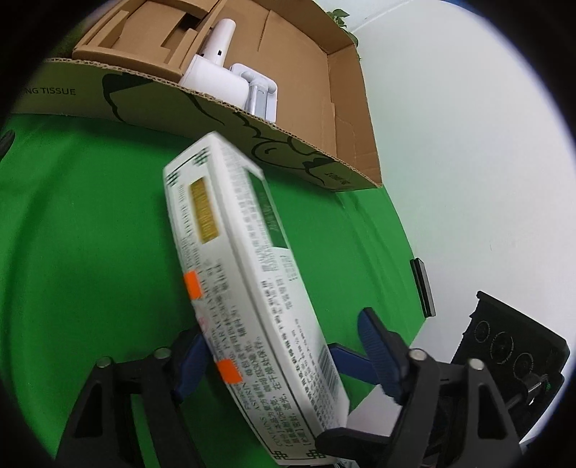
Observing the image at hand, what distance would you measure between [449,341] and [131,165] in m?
0.761

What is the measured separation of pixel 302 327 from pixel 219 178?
0.265ft

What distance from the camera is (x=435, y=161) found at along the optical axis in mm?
523

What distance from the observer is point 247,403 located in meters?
0.084

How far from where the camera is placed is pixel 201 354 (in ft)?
0.284

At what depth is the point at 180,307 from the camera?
113 mm

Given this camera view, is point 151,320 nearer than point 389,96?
Yes

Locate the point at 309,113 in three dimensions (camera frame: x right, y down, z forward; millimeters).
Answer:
(31, -188, 268)

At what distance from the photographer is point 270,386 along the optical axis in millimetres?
81

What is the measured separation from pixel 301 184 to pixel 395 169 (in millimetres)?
529

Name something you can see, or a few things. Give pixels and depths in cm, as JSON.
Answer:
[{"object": "long white medicine box", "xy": [245, 288], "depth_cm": 8.6}, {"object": "cardboard tray", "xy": [288, 144], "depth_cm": 16.4}]

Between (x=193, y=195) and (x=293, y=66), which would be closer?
(x=193, y=195)

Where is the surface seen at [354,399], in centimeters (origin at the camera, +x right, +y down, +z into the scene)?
(7.2, 16.4, 18.8)

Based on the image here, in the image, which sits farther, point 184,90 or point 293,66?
point 293,66

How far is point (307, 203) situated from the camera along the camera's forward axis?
248 mm

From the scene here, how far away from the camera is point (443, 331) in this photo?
49.7 centimetres

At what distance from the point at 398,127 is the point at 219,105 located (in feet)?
2.372

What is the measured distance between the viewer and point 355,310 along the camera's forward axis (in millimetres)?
240
